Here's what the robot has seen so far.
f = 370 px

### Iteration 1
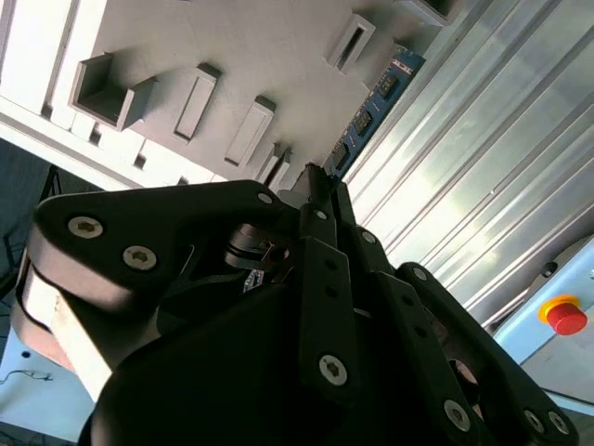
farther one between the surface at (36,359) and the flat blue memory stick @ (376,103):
the surface at (36,359)
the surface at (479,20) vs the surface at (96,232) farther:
the surface at (479,20)

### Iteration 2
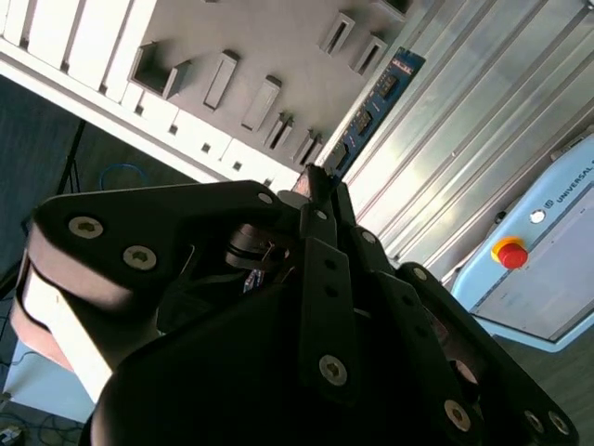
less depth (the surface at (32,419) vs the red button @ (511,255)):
the red button @ (511,255)
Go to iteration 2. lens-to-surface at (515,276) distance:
0.45 metres
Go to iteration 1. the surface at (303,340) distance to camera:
0.07 metres
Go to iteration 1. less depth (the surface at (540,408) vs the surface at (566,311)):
the surface at (540,408)
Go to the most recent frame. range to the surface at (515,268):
0.44 metres
